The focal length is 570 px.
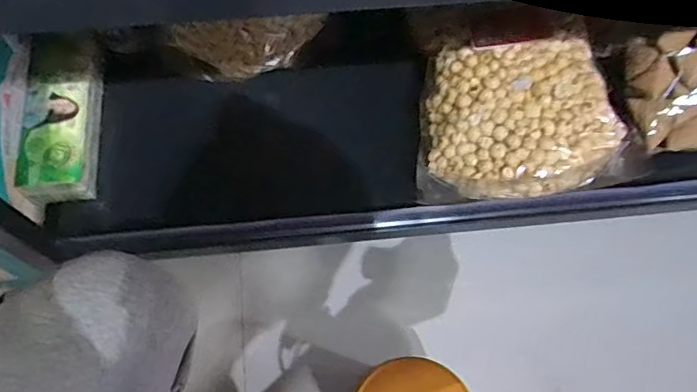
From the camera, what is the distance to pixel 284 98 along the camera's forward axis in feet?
2.57

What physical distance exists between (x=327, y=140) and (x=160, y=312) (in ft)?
1.21

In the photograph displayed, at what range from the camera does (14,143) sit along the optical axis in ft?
2.24

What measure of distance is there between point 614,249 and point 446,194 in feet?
2.12

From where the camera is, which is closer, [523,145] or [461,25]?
[523,145]

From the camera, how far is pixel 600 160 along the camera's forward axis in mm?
657

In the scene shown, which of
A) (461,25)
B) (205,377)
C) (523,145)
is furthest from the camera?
(205,377)

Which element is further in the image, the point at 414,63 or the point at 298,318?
the point at 298,318

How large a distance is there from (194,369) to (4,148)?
1.205 feet

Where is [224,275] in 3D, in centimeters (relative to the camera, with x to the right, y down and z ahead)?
(-17.8, 11.5, 81.9)

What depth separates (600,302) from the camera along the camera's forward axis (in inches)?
40.79

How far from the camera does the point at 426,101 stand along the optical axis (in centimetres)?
71.6

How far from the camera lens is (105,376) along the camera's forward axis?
422 mm

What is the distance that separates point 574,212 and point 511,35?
23.7 cm

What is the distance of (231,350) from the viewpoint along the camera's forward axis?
2.594ft

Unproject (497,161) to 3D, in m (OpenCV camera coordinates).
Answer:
(0.169, -0.039, 0.645)

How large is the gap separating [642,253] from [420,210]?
25.02 inches

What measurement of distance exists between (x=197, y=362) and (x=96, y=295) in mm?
376

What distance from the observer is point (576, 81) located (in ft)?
2.15

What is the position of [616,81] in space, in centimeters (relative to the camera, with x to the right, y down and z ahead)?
(36.2, -15.5, 76.5)

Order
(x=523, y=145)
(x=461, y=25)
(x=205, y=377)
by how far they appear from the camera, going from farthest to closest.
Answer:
(x=205, y=377) → (x=461, y=25) → (x=523, y=145)

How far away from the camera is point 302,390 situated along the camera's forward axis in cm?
77.4

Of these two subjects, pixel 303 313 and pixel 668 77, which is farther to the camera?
pixel 303 313
